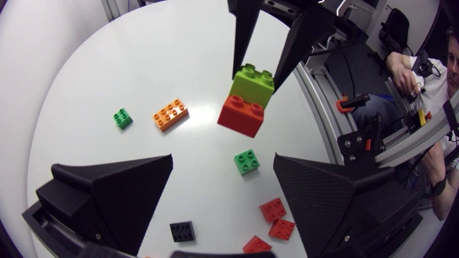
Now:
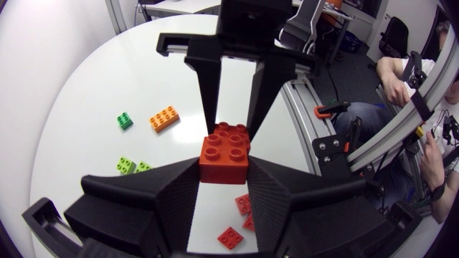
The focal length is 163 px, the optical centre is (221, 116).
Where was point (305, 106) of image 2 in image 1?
[328, 100]
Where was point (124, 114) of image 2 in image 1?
[121, 110]
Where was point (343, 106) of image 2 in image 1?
[363, 100]
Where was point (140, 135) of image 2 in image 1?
[142, 134]
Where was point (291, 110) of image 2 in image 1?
[312, 104]
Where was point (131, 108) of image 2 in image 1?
[130, 106]
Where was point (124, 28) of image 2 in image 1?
[117, 14]
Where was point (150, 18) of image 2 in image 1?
[144, 4]
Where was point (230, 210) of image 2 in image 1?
[253, 220]
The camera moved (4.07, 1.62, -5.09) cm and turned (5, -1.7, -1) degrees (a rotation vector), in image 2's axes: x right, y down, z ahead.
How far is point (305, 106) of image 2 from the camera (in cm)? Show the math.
In image 1: (328, 100)
Lens distortion: too large to triangulate
Estimated depth ≈ 33.3 cm
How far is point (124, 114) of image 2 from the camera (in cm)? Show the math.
In image 1: (121, 110)
Lens distortion: too large to triangulate
Estimated depth ≈ 34.4 cm
